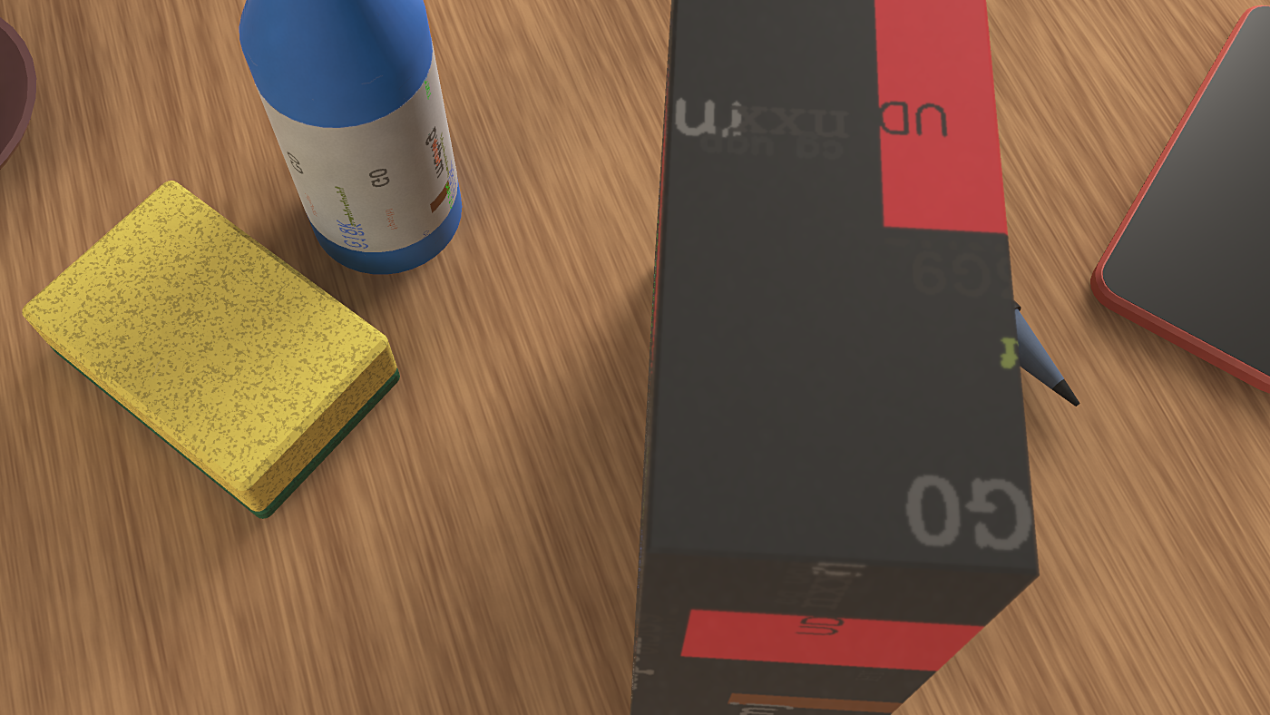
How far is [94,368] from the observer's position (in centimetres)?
38.7

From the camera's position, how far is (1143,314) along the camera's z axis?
42.6 centimetres

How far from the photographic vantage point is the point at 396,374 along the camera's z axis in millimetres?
413

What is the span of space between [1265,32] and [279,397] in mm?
389

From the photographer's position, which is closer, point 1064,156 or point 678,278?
point 678,278

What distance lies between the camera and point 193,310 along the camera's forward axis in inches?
15.59

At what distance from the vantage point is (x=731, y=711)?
0.302m

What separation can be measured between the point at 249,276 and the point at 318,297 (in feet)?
0.079

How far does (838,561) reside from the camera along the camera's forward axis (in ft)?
0.634

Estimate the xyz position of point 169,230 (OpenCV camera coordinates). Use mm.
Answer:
(-152, -42, 409)

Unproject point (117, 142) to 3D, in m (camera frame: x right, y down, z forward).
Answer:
(-0.189, -0.078, 0.458)

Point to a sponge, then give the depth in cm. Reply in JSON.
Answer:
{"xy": [216, 346], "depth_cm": 39.1}

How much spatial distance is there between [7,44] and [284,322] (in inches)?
6.56

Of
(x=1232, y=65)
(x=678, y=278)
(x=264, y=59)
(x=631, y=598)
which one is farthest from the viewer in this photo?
(x=1232, y=65)

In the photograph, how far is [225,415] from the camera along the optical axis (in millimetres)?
380

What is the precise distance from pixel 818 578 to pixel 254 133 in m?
0.332

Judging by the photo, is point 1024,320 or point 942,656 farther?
point 1024,320

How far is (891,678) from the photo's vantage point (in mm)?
261
